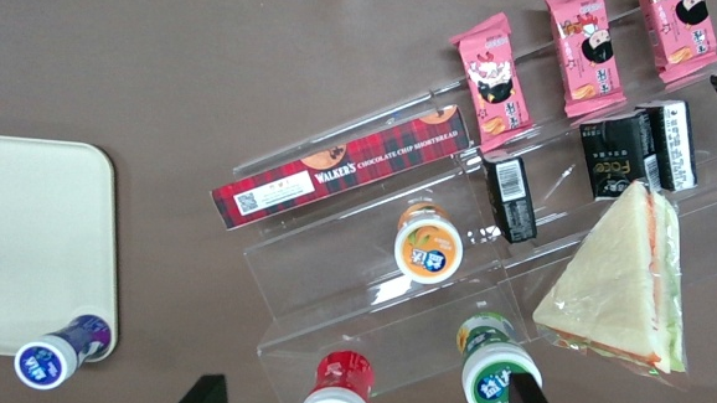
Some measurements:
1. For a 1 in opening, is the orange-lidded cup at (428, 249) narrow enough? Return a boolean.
false
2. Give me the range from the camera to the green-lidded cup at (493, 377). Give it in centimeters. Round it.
34 cm
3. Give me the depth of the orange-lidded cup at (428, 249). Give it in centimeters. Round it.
38 cm
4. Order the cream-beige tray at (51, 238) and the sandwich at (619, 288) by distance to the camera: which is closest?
the sandwich
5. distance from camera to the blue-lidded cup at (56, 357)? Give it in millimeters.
500 mm
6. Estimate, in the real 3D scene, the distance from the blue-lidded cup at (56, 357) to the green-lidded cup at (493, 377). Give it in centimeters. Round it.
46 cm
